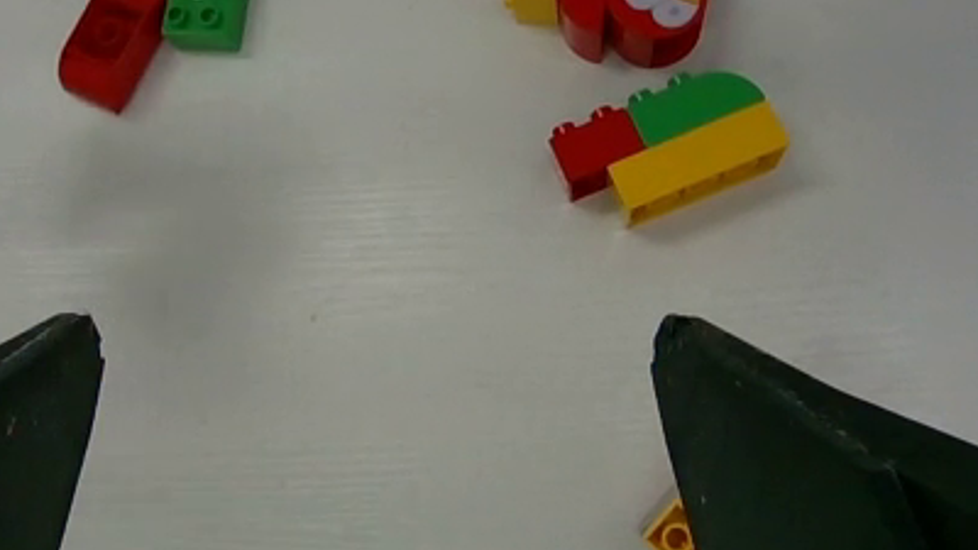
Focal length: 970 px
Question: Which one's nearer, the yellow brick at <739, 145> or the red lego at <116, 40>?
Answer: In this photo, of the yellow brick at <739, 145> and the red lego at <116, 40>, the one closer to the camera is the yellow brick.

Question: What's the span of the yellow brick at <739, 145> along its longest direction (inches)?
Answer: In the real world, the longest dimension of the yellow brick at <739, 145> is about 2.5 inches.

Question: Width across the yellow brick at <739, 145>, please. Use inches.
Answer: The width of the yellow brick at <739, 145> is 1.0 inches.

